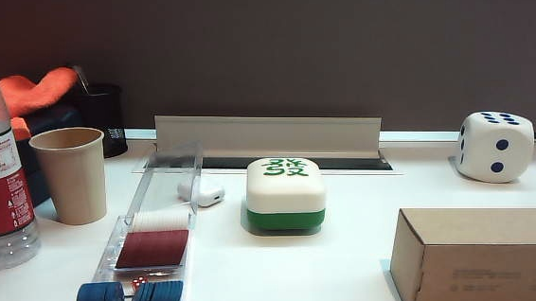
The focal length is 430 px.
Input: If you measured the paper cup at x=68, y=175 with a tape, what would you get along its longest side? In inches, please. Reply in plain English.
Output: Taking its longest dimension, the paper cup at x=68, y=175 measures about 4.4 in.
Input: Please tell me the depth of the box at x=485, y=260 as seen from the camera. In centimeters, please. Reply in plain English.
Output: In camera coordinates, the box at x=485, y=260 has a depth of 33.8 cm.
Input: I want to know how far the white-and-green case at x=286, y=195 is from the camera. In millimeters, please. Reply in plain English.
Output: The white-and-green case at x=286, y=195 has a depth from the camera of 447 mm.
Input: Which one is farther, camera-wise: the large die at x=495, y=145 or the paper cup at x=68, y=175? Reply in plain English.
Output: Between the large die at x=495, y=145 and the paper cup at x=68, y=175, the greater distance from the camera belongs to the large die.
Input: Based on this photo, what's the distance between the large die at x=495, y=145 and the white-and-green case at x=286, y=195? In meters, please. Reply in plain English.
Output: distance from the large die at x=495, y=145 to the white-and-green case at x=286, y=195 is roughly 0.326 m
